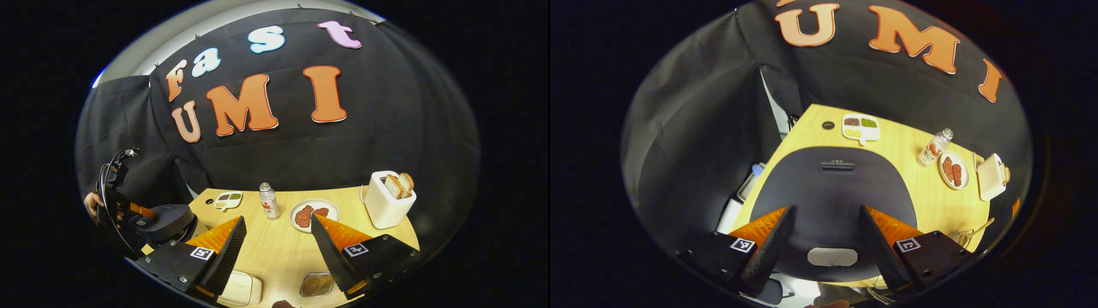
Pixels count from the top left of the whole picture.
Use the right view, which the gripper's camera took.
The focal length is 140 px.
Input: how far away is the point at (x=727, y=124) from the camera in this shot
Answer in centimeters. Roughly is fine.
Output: That's 63 cm.
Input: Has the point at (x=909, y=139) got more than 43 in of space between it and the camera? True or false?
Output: false
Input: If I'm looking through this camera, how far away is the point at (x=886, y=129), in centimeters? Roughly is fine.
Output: 57 cm from the camera.
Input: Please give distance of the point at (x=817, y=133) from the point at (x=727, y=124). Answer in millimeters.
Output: Looks like 551 mm.
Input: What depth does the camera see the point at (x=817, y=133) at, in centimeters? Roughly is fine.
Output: Roughly 60 cm from the viewpoint.
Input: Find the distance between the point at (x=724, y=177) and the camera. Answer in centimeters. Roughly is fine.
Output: About 75 cm from the camera.
